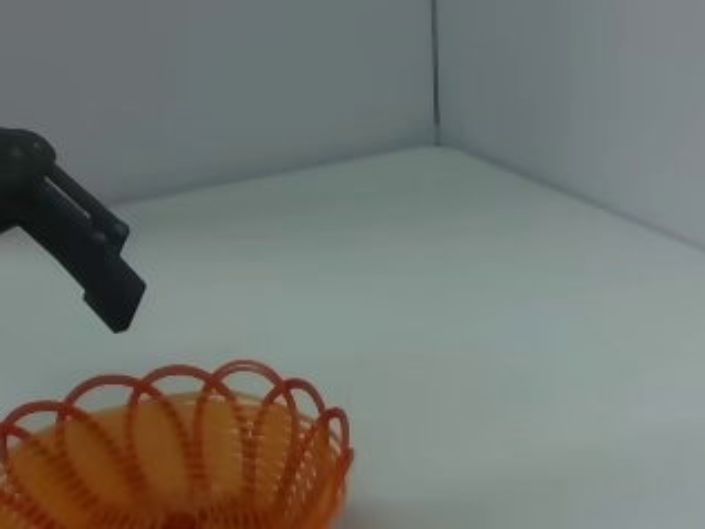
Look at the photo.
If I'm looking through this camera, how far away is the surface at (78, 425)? 499 mm.
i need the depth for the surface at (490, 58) 886 mm.
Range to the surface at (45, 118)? 853 mm.
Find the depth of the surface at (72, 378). 628 mm.
